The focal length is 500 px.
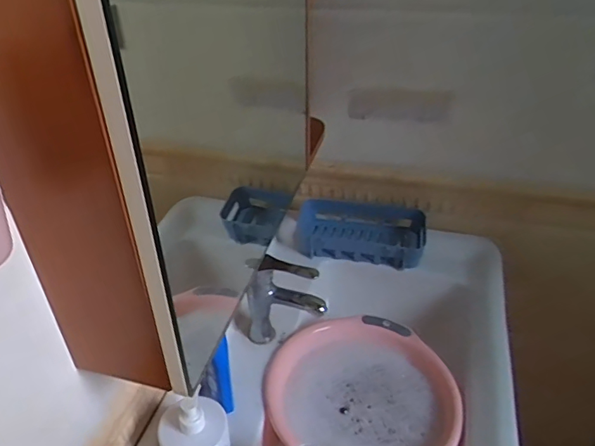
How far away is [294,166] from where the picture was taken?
3.753 feet

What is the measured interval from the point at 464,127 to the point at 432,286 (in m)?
0.374

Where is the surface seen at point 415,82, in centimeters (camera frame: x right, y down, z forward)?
(26.6, -31.7, 112.4)

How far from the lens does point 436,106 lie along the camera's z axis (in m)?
1.088

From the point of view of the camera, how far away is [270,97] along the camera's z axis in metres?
1.084

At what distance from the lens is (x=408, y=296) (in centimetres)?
111.6

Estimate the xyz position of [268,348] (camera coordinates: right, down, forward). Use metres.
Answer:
(-0.054, 0.231, 0.912)

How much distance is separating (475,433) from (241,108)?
81.1cm

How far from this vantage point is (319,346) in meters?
0.919

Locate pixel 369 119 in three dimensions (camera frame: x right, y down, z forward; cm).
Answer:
(15.1, -22.0, 105.7)

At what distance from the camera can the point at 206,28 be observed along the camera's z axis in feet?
3.583

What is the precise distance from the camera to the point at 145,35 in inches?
46.19

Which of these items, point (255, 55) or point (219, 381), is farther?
point (255, 55)

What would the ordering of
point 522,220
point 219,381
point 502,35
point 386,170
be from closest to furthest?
point 219,381, point 502,35, point 386,170, point 522,220

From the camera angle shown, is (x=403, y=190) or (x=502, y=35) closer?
(x=502, y=35)

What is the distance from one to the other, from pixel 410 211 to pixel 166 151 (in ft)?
2.172

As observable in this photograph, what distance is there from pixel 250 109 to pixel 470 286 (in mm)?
627

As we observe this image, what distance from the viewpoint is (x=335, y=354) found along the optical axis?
2.922 feet

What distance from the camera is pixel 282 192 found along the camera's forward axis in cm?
120.9

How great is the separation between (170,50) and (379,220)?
64.2cm

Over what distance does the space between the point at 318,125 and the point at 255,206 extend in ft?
1.026

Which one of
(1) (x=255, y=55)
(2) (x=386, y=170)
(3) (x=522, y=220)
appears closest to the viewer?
(1) (x=255, y=55)

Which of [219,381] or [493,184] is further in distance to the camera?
[493,184]
